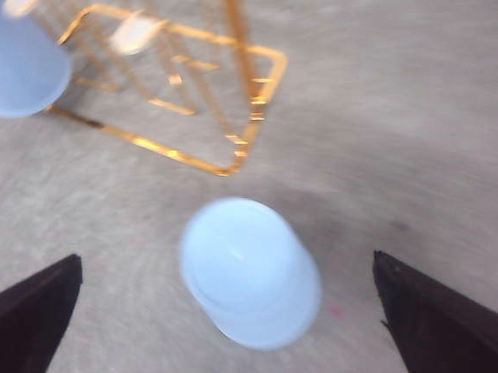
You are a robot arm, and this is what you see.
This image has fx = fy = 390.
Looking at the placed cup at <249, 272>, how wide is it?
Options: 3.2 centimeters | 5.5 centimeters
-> 5.5 centimeters
